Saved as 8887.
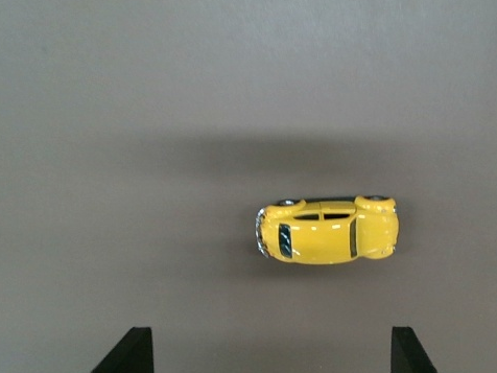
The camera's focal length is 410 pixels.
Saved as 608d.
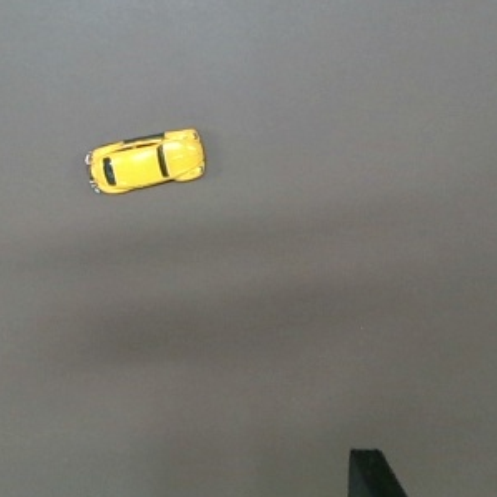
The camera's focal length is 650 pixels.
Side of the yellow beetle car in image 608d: left.
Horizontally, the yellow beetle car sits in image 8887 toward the right.
